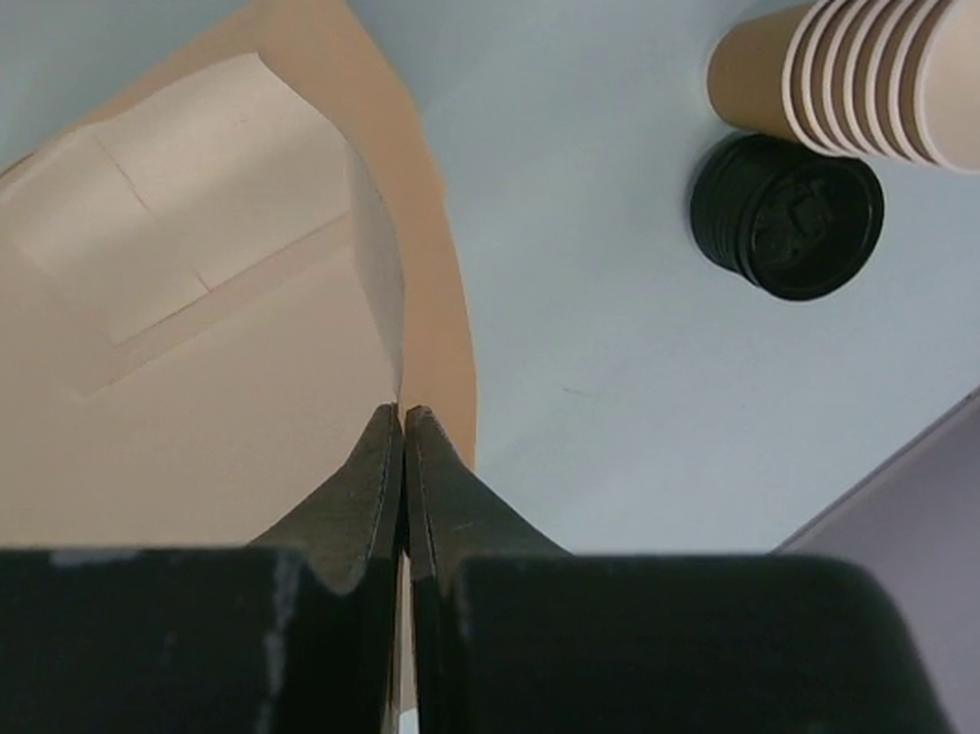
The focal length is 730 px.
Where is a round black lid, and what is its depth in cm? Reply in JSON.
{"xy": [785, 216], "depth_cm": 44.4}
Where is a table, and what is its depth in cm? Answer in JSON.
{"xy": [587, 48], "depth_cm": 43.4}
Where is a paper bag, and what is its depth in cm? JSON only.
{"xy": [144, 347], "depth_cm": 41.3}
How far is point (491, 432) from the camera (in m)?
0.498
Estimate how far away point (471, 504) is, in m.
0.090
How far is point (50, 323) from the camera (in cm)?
39.7
